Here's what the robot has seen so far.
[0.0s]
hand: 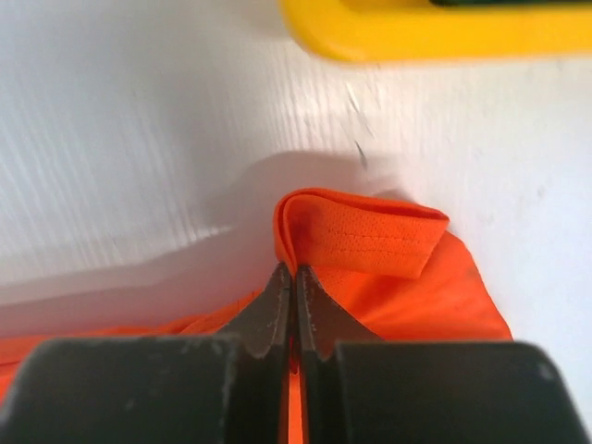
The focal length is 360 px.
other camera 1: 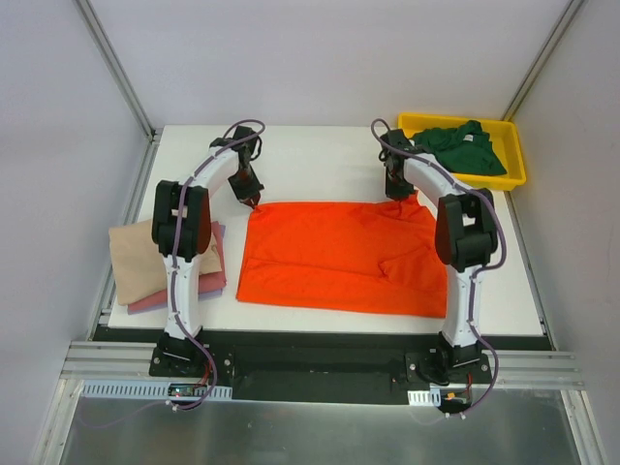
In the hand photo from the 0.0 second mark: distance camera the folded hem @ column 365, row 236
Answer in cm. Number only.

16.3

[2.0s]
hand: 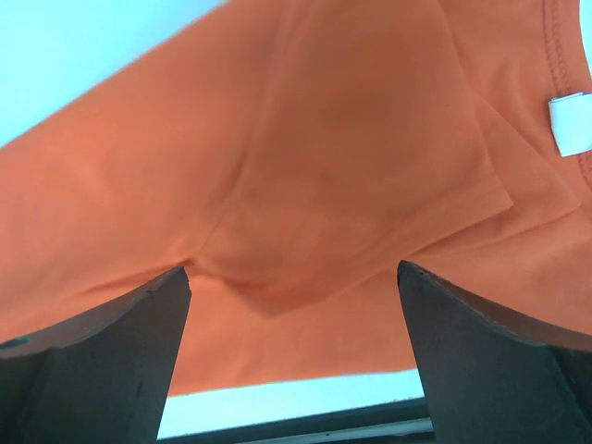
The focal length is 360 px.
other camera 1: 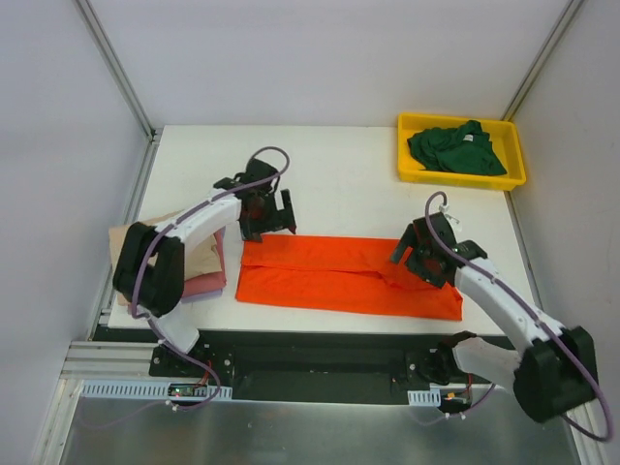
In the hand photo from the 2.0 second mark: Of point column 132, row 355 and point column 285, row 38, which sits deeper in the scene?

point column 285, row 38

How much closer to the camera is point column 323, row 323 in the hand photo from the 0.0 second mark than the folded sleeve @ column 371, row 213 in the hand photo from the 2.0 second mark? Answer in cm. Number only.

11.9

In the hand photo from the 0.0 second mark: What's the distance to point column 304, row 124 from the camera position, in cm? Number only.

15.7

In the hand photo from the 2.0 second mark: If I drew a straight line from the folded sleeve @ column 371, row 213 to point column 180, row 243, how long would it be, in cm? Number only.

13.4

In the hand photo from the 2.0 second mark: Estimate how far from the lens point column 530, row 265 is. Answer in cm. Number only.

19.2

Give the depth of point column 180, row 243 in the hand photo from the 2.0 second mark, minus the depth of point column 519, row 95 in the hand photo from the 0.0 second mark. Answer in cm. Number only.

7.9

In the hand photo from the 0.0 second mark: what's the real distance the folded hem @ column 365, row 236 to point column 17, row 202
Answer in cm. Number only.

14.8

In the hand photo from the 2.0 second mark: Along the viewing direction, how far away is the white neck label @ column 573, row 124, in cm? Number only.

16.1

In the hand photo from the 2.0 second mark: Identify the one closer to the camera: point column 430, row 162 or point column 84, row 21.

point column 430, row 162

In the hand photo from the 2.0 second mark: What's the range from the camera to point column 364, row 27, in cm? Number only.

17.2

